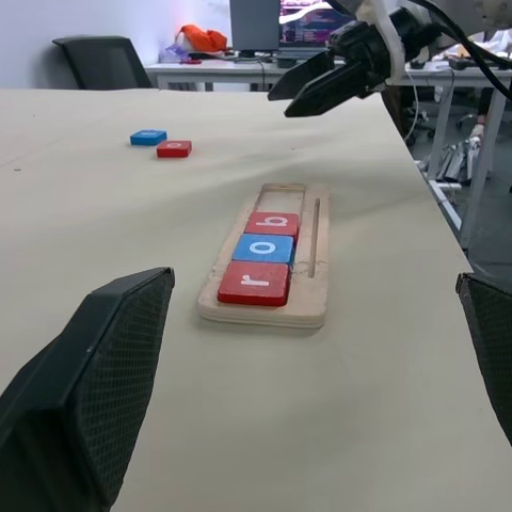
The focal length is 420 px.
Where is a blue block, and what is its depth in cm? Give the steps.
Position in the image: (254, 248)
Edge pixels: (236, 247), (294, 250)
Apparent span = sqrt((294 - 236)^2 + (250 - 247)^2) = 58 px
True span: about 3.2 cm
Distance from the camera = focal length * true span / apparent span = 420 * 3.2 / 58 = 23.2 cm
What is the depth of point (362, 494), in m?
0.118
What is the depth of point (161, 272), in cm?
9.7
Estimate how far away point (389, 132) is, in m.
0.499
